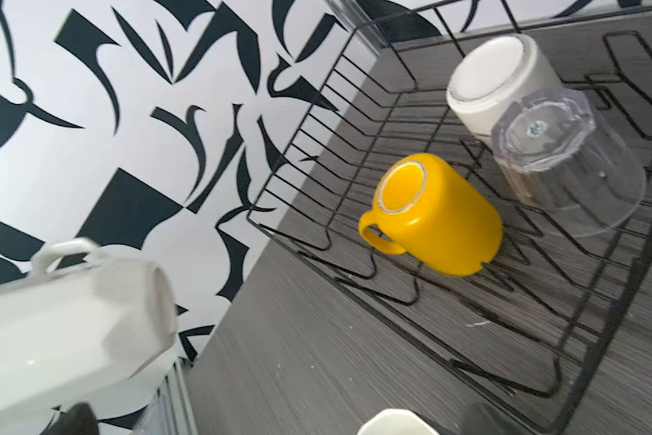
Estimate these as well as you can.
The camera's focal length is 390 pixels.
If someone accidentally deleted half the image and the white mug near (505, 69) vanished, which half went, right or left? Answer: Right.
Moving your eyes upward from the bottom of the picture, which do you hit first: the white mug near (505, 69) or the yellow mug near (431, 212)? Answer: The yellow mug.
